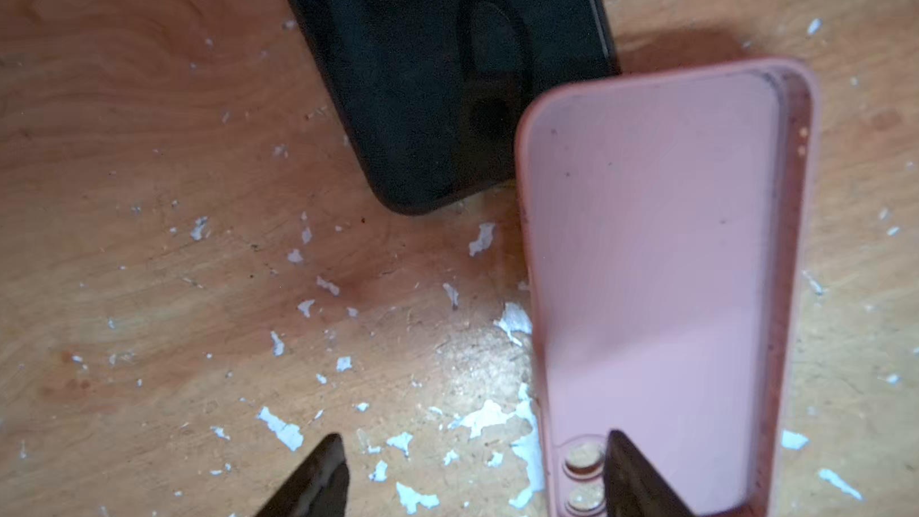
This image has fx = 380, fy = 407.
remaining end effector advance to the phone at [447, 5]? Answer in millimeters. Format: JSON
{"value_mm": 51}
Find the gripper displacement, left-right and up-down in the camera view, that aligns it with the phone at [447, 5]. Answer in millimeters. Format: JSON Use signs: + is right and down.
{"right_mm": -4, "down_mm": -93}
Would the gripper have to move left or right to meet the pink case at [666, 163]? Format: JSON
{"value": "right"}
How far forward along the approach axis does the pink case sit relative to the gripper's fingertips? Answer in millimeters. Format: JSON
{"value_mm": 41}
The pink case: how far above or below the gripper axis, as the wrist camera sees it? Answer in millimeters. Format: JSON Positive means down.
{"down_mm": -57}
